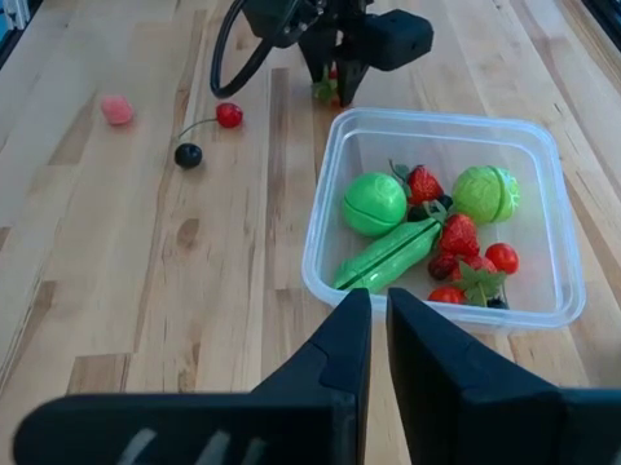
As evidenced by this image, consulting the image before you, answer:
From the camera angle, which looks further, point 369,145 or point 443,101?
point 443,101

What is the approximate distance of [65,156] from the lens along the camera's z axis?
1.534ft

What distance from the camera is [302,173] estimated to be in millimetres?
433

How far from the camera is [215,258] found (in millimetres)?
381

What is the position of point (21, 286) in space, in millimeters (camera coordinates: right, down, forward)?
(-251, 47, 376)

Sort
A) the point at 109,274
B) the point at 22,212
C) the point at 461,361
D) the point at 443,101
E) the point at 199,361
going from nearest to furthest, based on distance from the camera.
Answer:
1. the point at 461,361
2. the point at 199,361
3. the point at 109,274
4. the point at 22,212
5. the point at 443,101

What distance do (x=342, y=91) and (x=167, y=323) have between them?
29.6 centimetres

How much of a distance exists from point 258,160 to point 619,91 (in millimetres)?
440

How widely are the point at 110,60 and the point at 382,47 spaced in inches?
15.82

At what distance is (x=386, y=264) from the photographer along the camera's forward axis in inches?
13.01

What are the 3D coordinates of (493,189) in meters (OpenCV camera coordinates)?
(0.154, -0.036, 0.344)

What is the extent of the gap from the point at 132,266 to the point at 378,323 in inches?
8.73

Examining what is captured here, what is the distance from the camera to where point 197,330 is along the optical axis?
1.124 ft

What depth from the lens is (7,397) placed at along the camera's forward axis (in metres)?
0.322

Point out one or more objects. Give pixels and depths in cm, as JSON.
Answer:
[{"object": "long green pod", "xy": [387, 256], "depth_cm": 33.4}]

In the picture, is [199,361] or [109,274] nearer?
[199,361]

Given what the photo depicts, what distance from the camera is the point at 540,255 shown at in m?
0.353

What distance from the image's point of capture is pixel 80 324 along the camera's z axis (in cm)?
35.2
